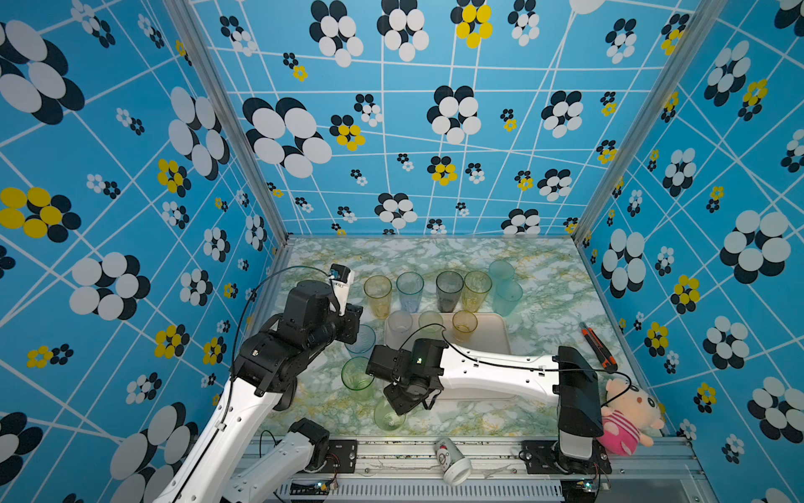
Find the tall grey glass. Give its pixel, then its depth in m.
(449, 285), 0.978 m
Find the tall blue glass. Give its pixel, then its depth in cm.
(410, 284), 98.4 cm
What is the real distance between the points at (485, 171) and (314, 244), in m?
0.697
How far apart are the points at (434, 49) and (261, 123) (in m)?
0.538
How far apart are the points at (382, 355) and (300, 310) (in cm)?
19.0
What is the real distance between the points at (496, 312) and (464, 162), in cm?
50.8
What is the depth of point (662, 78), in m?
0.807
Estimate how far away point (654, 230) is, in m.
0.885
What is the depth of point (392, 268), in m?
1.132
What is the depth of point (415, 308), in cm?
98.4
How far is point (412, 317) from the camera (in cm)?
90.5
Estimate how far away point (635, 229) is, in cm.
97.3
